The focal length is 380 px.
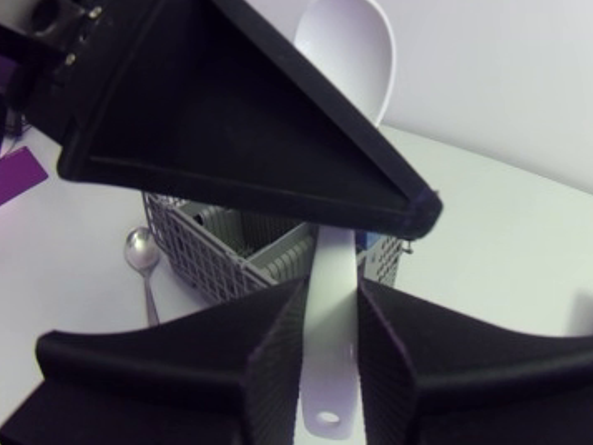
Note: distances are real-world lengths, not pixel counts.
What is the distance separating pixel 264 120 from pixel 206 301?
328 mm

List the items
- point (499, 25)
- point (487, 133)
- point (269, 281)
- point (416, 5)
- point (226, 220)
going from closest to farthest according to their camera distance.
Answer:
point (269, 281), point (226, 220), point (499, 25), point (416, 5), point (487, 133)

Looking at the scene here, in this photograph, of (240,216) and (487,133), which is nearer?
(240,216)

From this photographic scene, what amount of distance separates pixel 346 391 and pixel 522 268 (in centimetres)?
38.9

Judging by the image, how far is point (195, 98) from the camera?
0.244ft

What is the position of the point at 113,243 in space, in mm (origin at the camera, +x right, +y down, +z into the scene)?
(-242, 31, 458)

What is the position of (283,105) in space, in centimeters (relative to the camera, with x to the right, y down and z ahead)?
(-0.3, -2.4, 7.5)

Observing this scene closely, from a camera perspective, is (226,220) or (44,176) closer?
(226,220)

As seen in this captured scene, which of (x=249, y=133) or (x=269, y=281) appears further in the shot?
(x=269, y=281)

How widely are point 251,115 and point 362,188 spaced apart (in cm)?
2.8

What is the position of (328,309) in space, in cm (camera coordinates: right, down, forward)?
(0.8, 2.3, 9.7)

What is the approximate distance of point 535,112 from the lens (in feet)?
1.710

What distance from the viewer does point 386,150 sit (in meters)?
0.075

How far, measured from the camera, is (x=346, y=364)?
0.307 ft

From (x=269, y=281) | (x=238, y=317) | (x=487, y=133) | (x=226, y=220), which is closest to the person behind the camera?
(x=238, y=317)

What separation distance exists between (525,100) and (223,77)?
624 millimetres

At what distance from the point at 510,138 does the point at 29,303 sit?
77.4 cm

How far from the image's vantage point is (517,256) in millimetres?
408

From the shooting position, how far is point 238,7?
0.063 metres

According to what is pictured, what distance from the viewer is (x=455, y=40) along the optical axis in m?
0.551

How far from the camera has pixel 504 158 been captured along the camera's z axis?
23.67 inches

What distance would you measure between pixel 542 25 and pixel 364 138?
1.940 ft

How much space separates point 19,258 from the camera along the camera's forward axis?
430 millimetres
